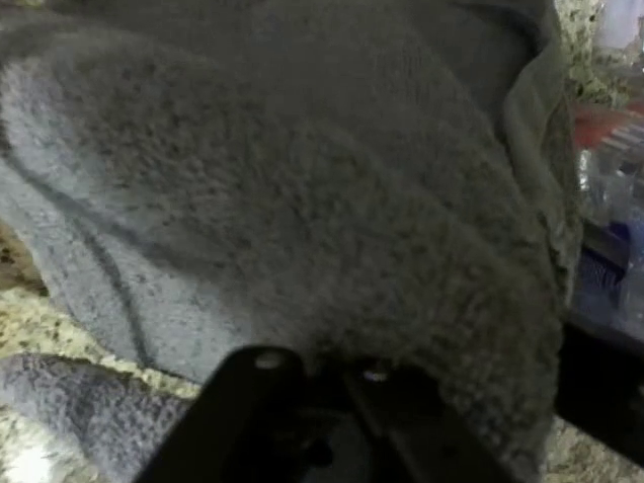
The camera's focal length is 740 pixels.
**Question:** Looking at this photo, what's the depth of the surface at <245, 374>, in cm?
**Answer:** About 11.8 centimetres

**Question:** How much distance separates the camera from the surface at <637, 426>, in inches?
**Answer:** About 4.4 inches

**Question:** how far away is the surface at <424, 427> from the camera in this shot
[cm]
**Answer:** About 10.2 centimetres

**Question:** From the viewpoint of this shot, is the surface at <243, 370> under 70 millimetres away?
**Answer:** No

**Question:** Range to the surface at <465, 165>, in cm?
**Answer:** About 14.8 centimetres

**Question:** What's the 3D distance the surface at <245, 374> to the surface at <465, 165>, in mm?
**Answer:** About 62 millimetres

